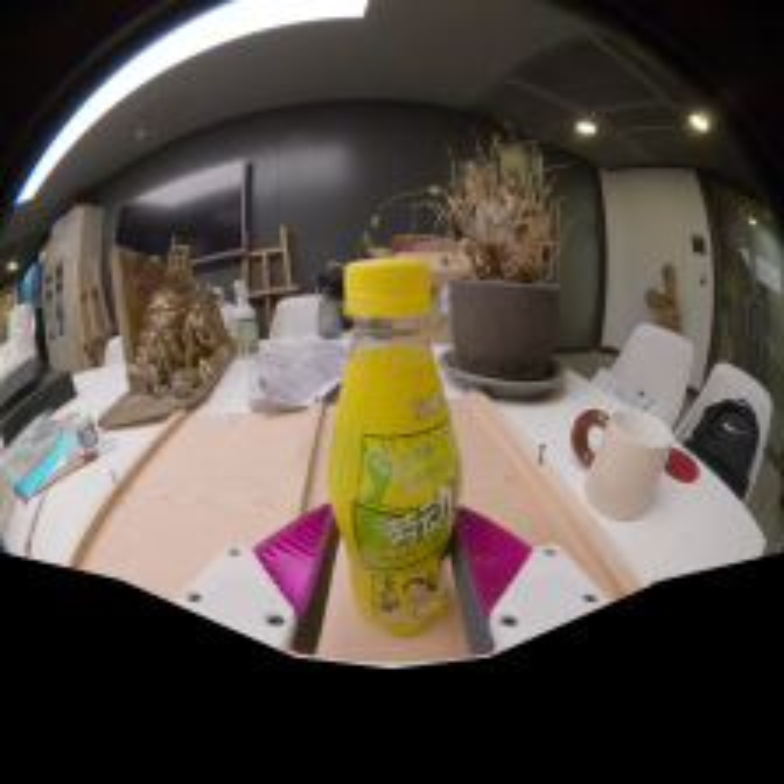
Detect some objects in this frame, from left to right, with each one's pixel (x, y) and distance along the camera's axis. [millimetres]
- bronze sculpture: [173, 330]; 570 mm
- black television: [204, 211]; 1871 mm
- clear spray bottle: [246, 316]; 782 mm
- wooden easel: [267, 292]; 2246 mm
- white chair: [295, 316]; 1737 mm
- crumpled white paper: [295, 372]; 675 mm
- potted dried plant: [498, 208]; 529 mm
- beige ceramic mug: [624, 474]; 227 mm

